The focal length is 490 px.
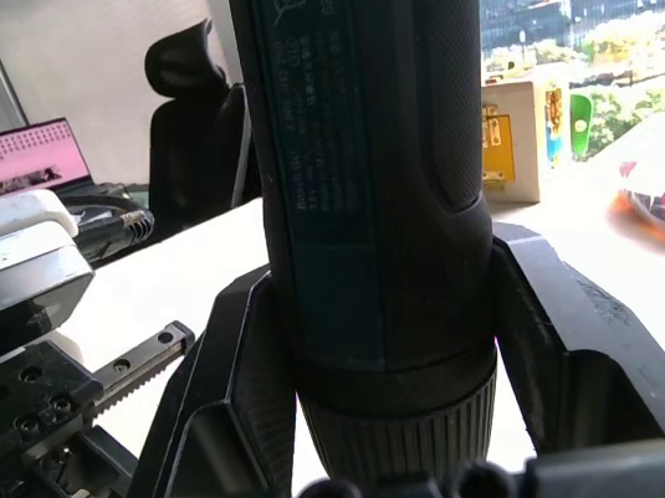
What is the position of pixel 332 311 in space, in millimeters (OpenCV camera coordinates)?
(0, 9, 73)

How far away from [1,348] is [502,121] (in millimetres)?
519

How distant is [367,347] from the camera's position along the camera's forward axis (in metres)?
0.074

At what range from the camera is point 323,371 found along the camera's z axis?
0.258 ft

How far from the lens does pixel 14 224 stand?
12.1cm

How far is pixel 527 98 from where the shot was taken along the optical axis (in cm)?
50.7

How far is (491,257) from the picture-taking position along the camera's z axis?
77mm

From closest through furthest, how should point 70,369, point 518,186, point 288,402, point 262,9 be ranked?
point 262,9, point 288,402, point 70,369, point 518,186

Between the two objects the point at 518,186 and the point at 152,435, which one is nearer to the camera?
the point at 152,435

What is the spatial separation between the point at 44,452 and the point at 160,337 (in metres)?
0.054

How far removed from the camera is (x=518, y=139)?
1.731ft

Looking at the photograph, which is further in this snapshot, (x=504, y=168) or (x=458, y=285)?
(x=504, y=168)

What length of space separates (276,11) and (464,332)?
54 millimetres

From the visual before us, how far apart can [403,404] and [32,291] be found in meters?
0.093

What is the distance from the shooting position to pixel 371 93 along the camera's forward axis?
0.062m

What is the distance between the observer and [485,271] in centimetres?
7.5

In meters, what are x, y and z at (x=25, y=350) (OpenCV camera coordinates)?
(-0.090, 0.030, 0.140)

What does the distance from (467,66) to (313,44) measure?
0.021 m

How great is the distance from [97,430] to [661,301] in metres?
0.344

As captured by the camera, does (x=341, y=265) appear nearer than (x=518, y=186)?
Yes

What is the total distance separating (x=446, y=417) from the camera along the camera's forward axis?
0.264ft

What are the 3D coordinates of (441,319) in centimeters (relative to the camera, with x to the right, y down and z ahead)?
(1.7, 1.1, 7.3)

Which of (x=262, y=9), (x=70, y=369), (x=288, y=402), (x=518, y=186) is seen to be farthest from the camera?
(x=518, y=186)
